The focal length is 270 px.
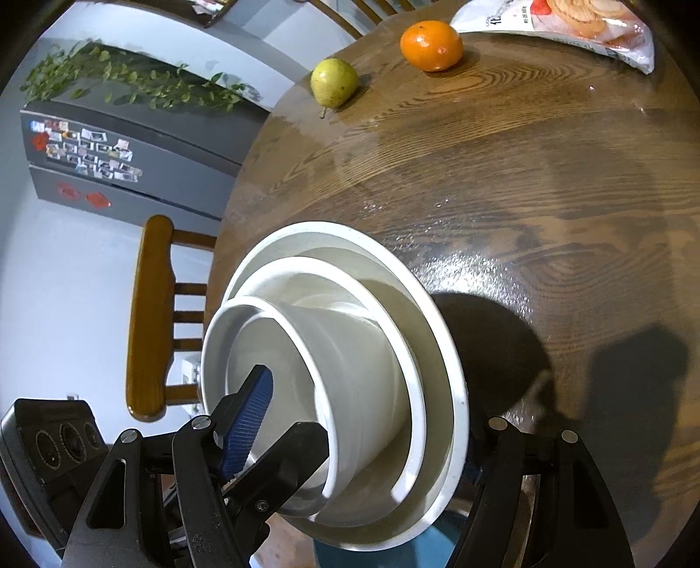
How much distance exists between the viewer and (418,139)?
0.610ft

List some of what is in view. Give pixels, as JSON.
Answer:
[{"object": "grey fridge", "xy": [131, 144]}]

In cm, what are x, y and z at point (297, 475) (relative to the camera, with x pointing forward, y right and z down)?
(7.8, -1.8, 6.1)

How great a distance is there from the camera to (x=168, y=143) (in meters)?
0.724

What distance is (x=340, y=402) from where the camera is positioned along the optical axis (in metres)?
0.076

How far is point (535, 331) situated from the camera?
0.383 ft

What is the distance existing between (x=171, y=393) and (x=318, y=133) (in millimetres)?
455

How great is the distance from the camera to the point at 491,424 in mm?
72

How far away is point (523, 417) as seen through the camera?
0.112 m

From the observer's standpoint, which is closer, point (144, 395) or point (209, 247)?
point (144, 395)

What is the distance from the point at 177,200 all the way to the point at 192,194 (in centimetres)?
11.0

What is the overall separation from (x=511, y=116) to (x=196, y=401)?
1.817ft

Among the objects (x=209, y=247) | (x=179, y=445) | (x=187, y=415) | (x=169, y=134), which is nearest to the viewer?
(x=179, y=445)

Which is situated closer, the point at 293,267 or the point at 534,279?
the point at 293,267

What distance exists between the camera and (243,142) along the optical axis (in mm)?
991

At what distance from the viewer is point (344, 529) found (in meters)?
0.077

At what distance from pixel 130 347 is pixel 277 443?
473mm

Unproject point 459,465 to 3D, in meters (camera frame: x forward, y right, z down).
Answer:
(0.062, 0.032, 0.048)
